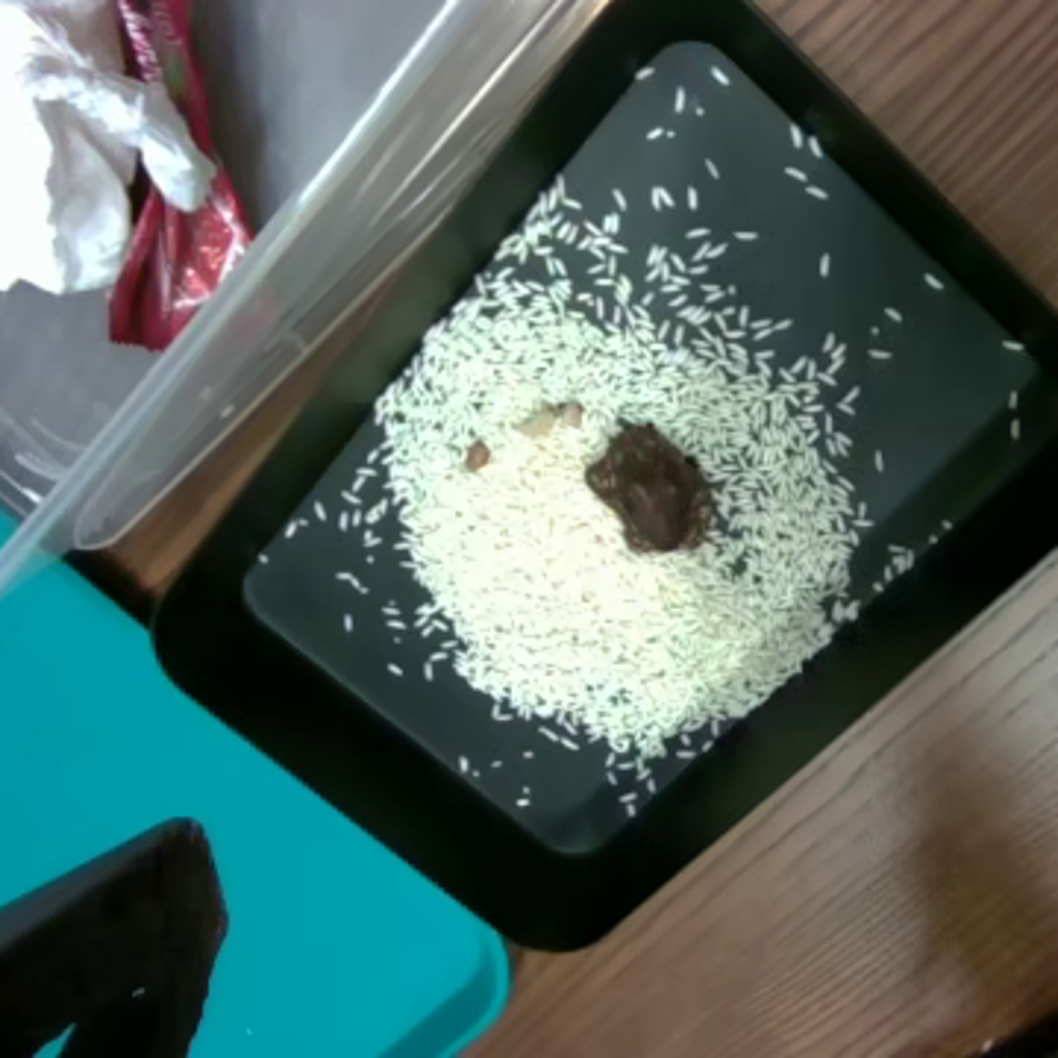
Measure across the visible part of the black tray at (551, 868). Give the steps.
True size ≈ 27.8 cm
Edge pixels: (322, 791), (926, 186)
Apparent size = √((926 - 322)² + (791 - 186)²) = 855 px
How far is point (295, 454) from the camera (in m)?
0.321
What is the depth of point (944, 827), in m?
0.354
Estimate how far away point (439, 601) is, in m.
0.337
